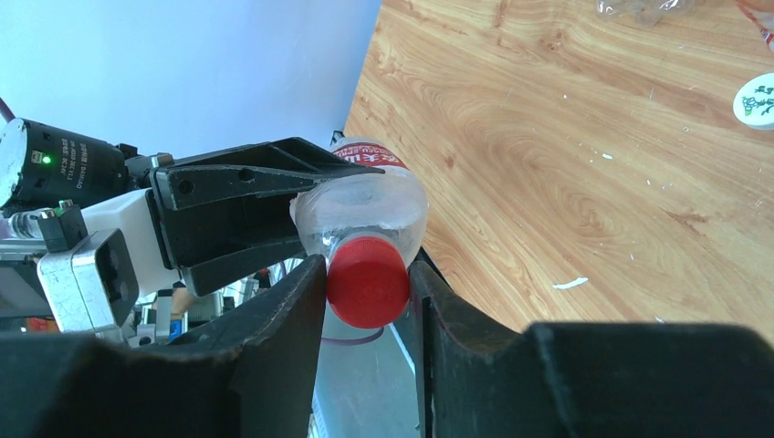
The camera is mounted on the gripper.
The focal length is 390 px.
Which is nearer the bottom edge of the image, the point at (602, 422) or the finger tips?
the point at (602, 422)
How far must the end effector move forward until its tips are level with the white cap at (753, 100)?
about 10.8 centimeters
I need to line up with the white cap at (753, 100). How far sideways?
right by 21.3 centimeters
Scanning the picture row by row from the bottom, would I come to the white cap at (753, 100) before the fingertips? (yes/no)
no
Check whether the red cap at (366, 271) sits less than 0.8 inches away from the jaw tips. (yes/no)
yes
